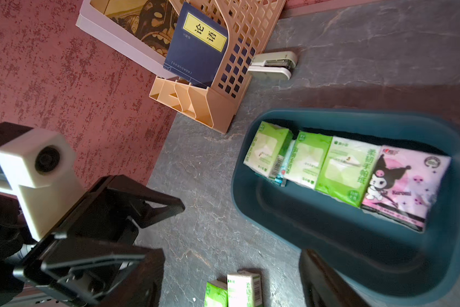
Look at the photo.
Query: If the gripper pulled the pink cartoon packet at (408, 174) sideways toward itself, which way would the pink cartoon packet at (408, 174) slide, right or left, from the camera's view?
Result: left
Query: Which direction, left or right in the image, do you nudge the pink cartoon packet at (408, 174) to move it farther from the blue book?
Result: right
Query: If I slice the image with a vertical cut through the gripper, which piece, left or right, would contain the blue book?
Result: left
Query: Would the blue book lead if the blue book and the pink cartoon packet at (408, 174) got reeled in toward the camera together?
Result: no
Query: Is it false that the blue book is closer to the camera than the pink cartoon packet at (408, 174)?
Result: yes
